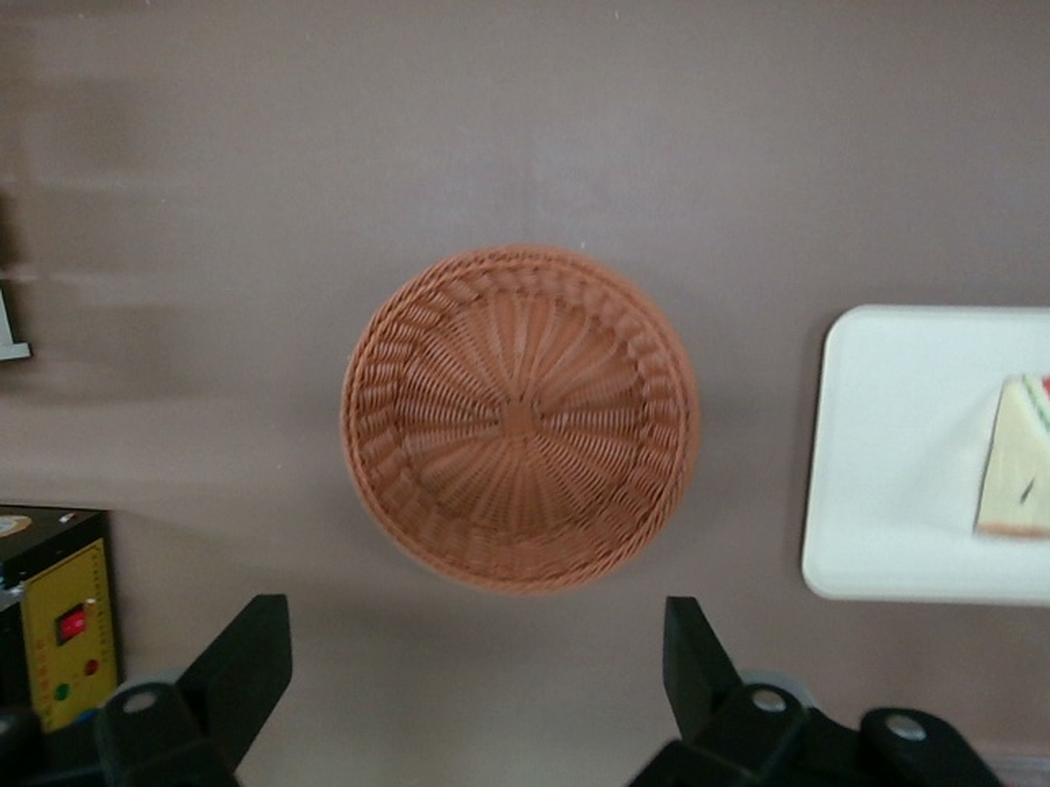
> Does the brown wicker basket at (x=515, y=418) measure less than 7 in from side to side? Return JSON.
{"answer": false}
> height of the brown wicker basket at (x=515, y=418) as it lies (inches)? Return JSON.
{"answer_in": 2.3}
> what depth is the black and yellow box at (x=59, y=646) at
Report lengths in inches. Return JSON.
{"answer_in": 21.6}
